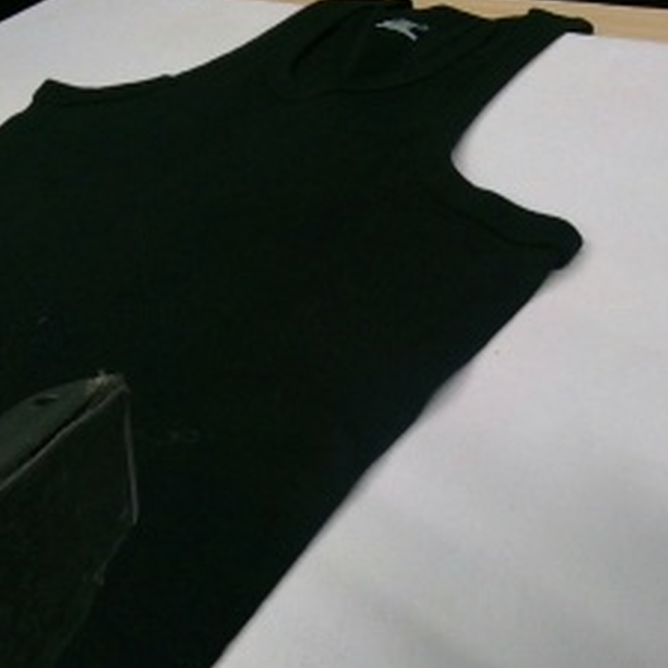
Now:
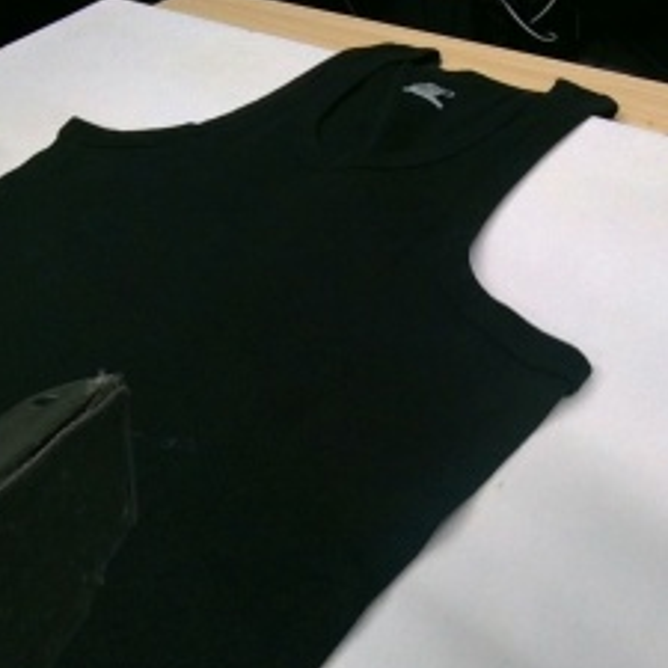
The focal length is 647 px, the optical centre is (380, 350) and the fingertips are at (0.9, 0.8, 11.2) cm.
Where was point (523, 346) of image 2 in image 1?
[511, 226]
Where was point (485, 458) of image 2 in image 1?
[479, 329]
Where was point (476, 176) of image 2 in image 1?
[454, 90]
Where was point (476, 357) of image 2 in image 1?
[464, 240]
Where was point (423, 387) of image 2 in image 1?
[411, 271]
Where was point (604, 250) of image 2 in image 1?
[588, 139]
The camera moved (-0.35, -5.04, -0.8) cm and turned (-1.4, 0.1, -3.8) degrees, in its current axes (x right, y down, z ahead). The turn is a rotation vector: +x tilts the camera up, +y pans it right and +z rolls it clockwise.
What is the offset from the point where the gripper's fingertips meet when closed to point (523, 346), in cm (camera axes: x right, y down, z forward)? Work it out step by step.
In image 1: (511, 226)
Lens distortion: small
With the camera's turn undone = (511, 226) rotated by (1.4, -0.1, 3.8) degrees = (519, 219)
Disparity in y = 219 - 346 = -127 px
Pixels from centre = 219 - 350 = -131 px
Depth = (focal length * move down - pixels from centre * move ahead) / disparity = (647 * (-5.04) - (-131) * (-0.8)) / (-127) = (-3260.88 - 104.8) / (-127) = -3365.68 / (-127) = 26.5 cm
Right of the camera = (x - centre x) * depth / focal length = (523 - 380) * 26.5 / 647 = 5.9 cm
Down from the camera = (y - centre y) * depth / focal length = (346 - 350) * 26.5 / 647 = -0.2 cm
From the fingertips = (right, down, depth) - fingertips = (5.9, -0.2, 26.5) - (0.9, 0.8, 11.2) = (5.0, -1.0, 15.3) cm
Is that point where the fingertips would close? no
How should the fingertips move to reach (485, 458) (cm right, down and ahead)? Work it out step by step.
In image 1: (479, 329)
Lens distortion: small
With the camera's turn undone = (479, 329) rotated by (1.4, -0.1, 3.8) degrees = (480, 320)
Disparity in y = 320 - 458 = -138 px
Pixels from centre = 320 - 350 = -30 px
Depth = (focal length * move down - pixels from centre * move ahead) / disparity = (647 * (-5.04) - (-30) * (-0.8)) / (-138) = (-3260.88 - 24) / (-138) = -3284.88 / (-138) = 23.8 cm
Right of the camera = (x - centre x) * depth / focal length = (485 - 380) * 23.8 / 647 = 3.9 cm
Down from the camera = (y - centre y) * depth / focal length = (458 - 350) * 23.8 / 647 = 4.0 cm
From the fingertips = (right, down, depth) - fingertips = (3.9, 4.0, 23.8) - (0.9, 0.8, 11.2) = (3.0, 3.2, 12.6) cm
Is that point where the fingertips would close? no
